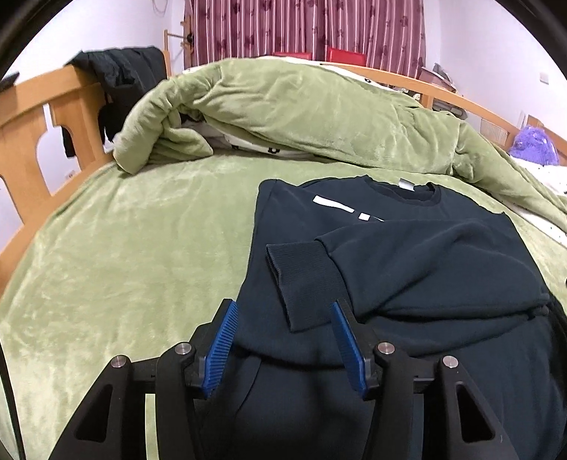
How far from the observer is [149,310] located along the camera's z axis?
0.20 metres

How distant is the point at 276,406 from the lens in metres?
0.13

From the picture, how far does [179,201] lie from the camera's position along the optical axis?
372 mm

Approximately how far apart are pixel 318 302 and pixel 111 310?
231 mm

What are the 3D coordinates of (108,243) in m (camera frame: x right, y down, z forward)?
(-0.281, 0.015, 0.288)

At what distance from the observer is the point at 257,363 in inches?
6.08

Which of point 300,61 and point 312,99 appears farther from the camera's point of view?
point 300,61

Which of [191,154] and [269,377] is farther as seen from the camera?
[191,154]

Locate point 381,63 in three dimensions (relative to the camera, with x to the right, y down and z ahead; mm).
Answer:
(952, -1675, 1664)

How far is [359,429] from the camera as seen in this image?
0.11 meters

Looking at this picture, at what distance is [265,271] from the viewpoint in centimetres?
22.5

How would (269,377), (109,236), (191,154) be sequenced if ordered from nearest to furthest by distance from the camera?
(269,377), (109,236), (191,154)

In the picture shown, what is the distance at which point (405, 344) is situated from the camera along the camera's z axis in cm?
16.5

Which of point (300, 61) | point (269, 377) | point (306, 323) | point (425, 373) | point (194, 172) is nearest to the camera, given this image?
point (425, 373)

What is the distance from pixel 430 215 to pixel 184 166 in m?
0.54

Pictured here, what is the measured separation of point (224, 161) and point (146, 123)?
0.22 meters

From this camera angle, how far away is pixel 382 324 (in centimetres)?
18.4

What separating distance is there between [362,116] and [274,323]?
52.1 cm

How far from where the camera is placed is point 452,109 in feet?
4.68

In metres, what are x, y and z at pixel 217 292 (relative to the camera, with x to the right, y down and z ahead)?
(-0.068, 0.064, 0.224)

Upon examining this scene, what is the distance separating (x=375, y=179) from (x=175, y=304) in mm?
414

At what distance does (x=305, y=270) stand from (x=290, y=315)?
0.147 feet
